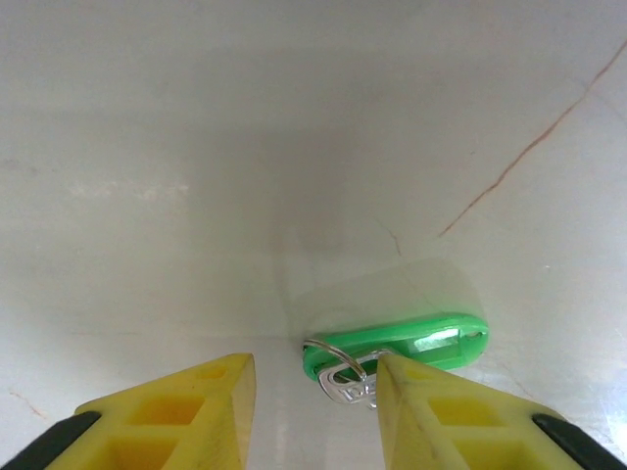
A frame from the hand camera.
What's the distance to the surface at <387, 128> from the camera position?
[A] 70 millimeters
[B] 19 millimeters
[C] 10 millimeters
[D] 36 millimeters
A
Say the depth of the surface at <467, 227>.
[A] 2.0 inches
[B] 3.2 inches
B
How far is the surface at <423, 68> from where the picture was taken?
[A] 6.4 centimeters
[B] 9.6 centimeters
A
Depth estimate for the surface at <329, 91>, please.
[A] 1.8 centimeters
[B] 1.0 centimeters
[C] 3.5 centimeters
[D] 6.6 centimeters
D
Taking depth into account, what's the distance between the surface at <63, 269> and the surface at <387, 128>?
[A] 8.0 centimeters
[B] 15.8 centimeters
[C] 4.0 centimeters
A
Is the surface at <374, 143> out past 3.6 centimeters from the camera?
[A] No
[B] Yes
B
